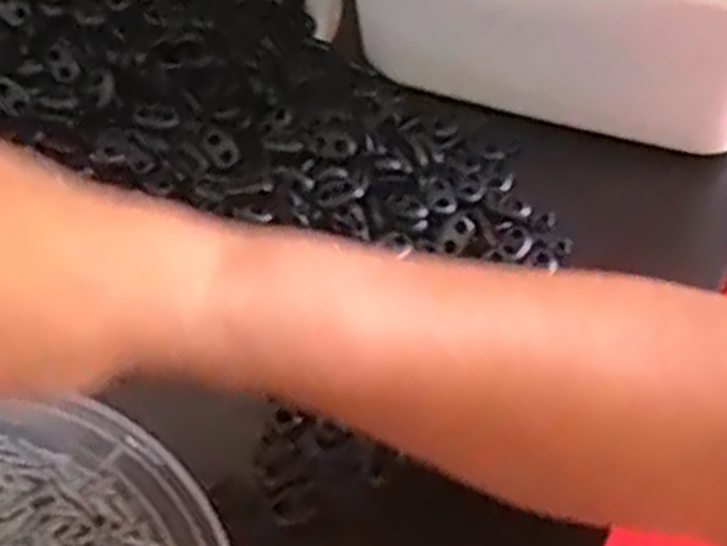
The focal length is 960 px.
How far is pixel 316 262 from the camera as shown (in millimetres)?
297

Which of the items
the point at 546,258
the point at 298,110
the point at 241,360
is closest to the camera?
the point at 241,360

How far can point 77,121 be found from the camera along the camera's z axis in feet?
1.54

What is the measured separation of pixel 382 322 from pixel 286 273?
32 mm

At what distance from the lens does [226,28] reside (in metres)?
0.50

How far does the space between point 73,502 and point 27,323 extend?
0.14 meters

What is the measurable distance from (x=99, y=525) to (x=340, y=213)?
0.522 feet

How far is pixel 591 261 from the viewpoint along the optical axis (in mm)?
504

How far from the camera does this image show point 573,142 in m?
0.48

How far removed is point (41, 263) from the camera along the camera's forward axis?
0.26 m

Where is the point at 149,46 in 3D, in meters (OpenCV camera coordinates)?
(-0.103, -0.110, 0.476)

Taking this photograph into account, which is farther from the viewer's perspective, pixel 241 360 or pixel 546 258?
pixel 546 258

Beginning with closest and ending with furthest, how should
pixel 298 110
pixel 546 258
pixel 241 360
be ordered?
pixel 241 360
pixel 546 258
pixel 298 110

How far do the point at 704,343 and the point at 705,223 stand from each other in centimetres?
21.3

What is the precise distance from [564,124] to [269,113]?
147 millimetres

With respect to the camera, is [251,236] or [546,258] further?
[546,258]

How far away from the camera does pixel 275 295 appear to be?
0.28 m

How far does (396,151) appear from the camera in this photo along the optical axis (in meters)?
0.46

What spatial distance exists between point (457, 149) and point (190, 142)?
0.13 meters

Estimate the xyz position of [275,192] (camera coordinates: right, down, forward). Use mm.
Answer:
(-39, -36, 437)

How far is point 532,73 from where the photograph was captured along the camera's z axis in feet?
1.49

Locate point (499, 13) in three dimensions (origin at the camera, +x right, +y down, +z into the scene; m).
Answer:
(0.062, -0.119, 0.429)
